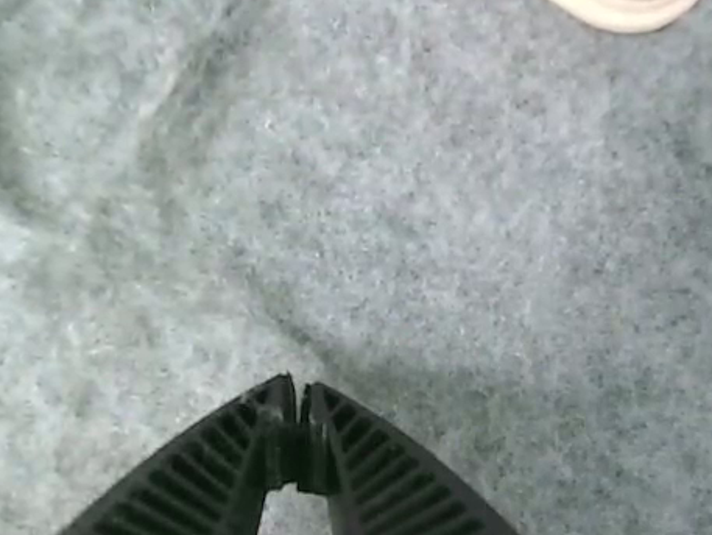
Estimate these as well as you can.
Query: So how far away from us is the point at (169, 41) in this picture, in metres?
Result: Approx. 0.144m
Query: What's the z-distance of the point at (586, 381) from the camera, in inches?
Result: Approx. 5.7in
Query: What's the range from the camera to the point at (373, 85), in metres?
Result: Approx. 0.146m
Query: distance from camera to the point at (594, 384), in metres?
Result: Approx. 0.144m
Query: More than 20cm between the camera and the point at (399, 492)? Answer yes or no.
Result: No
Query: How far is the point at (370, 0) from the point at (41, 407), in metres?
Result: Approx. 0.105m
